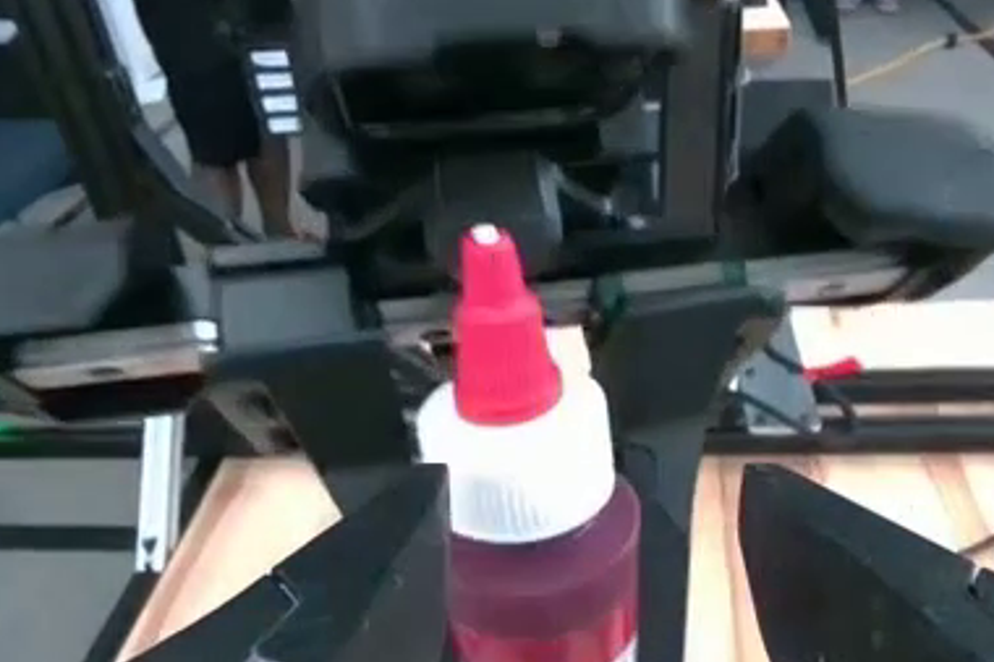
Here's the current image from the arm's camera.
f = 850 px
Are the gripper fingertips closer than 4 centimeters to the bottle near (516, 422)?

yes

